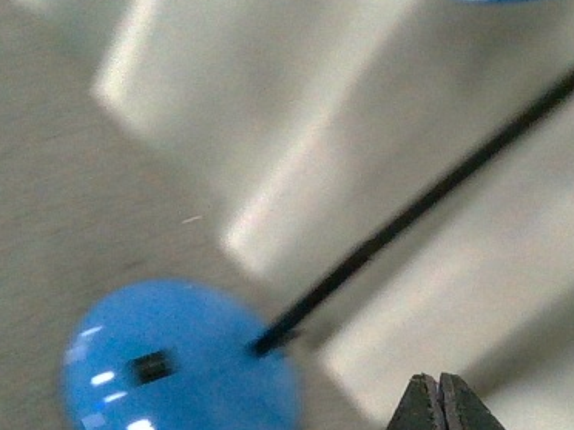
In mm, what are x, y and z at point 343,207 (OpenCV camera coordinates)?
(37, -5, 402)

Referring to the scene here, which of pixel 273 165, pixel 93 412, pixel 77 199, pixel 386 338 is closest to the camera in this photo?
pixel 93 412

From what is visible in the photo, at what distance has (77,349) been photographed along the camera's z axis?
380mm

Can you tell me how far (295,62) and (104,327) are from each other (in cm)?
20.3

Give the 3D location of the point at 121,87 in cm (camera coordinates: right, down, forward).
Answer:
(-12.1, -9.4, 48.1)

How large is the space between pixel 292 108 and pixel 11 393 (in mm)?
228

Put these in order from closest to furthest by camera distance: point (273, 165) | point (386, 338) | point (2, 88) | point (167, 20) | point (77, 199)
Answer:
1. point (386, 338)
2. point (273, 165)
3. point (167, 20)
4. point (77, 199)
5. point (2, 88)

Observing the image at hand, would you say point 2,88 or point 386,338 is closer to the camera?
point 386,338

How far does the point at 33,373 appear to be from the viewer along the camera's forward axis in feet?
1.190

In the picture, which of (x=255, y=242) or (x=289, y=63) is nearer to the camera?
(x=289, y=63)

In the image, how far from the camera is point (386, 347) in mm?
381

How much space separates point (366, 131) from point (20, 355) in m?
0.240

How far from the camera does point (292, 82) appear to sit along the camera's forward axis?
1.273 feet

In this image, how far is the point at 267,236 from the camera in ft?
1.415

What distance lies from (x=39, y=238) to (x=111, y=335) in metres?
0.100

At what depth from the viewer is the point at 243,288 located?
0.462 meters

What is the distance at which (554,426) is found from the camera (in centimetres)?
32.7

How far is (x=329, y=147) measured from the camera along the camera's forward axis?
389mm

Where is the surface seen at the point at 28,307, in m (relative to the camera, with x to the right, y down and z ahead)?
(-0.157, 0.058, 0.396)

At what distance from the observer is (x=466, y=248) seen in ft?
1.078

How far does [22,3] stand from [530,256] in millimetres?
430

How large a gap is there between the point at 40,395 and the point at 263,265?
0.162 metres

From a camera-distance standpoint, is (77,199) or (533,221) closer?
(533,221)
